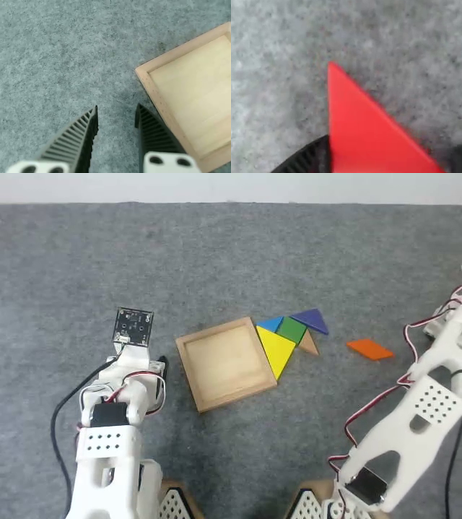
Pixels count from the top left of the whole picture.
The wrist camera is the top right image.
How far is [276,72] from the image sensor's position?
0.112m

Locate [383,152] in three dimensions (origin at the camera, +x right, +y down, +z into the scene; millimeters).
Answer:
(14, 25, 106)

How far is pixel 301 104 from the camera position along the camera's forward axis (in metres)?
0.113

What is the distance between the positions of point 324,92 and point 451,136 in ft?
0.175

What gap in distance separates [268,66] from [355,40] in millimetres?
35

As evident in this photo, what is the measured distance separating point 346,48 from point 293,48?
20 millimetres

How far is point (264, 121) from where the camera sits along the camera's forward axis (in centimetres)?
11.5

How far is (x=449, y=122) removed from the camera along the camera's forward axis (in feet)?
0.359

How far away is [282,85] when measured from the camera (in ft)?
0.368

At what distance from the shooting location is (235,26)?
110 millimetres

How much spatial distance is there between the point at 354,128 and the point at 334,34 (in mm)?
36

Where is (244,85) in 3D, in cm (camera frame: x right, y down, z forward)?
(-4.0, 0.0, 11.3)

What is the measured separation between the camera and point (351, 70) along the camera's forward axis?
0.109 meters

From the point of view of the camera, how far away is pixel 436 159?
113 mm

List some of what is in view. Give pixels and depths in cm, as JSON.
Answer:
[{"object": "red triangle", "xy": [369, 170], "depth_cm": 10.9}]
